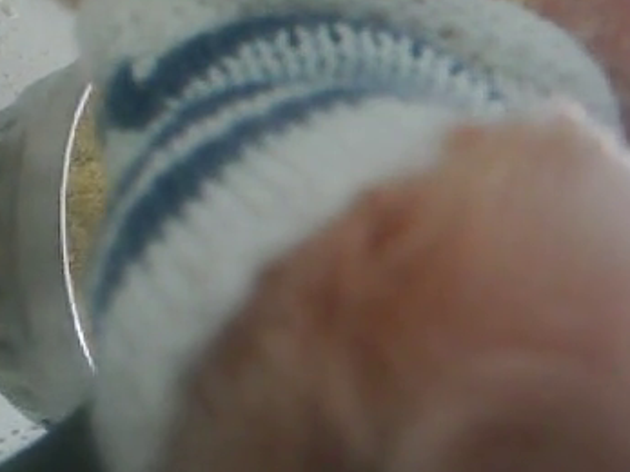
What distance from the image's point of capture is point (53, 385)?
0.883 feet

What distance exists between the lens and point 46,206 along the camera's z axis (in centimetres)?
25.3

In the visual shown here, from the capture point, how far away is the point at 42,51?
0.359 metres

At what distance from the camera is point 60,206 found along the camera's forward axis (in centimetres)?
25.3
